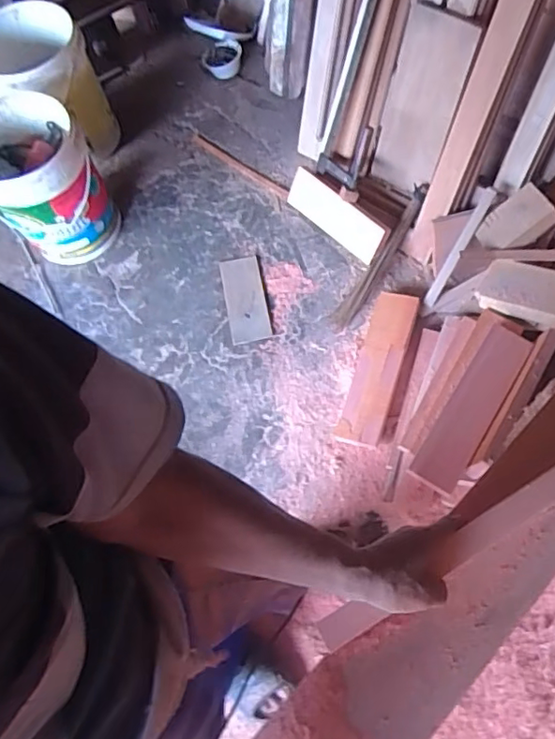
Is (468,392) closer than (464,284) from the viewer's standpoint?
Yes

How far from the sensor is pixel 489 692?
1.06 m

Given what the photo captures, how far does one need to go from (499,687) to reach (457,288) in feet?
3.14

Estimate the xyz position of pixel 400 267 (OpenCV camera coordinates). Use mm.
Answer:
(363, -290, 1614)

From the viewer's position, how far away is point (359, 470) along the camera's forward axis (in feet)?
4.54

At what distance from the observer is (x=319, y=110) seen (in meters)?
1.74

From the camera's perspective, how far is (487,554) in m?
0.66

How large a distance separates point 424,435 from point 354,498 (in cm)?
23.8

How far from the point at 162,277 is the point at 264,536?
1333 mm

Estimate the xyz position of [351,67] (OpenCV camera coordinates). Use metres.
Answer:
(0.207, -0.803, 1.537)

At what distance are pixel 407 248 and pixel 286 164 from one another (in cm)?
49.4

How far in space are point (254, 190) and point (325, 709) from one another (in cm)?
151.5

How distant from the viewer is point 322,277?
64.59 inches

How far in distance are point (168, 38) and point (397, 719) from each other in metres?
2.15

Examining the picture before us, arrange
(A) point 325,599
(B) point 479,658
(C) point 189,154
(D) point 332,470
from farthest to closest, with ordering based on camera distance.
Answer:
(C) point 189,154 > (D) point 332,470 > (A) point 325,599 > (B) point 479,658

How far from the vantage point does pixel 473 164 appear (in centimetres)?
148.6

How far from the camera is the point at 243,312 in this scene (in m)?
1.63

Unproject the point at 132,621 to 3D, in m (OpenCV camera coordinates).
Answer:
(-0.103, 0.186, 0.429)

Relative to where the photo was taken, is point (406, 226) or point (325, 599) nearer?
point (325, 599)

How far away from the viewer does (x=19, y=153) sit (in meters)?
1.63

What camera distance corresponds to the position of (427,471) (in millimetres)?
1227

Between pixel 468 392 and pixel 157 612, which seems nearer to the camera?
pixel 157 612

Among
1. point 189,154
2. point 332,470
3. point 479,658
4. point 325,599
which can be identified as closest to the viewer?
point 479,658
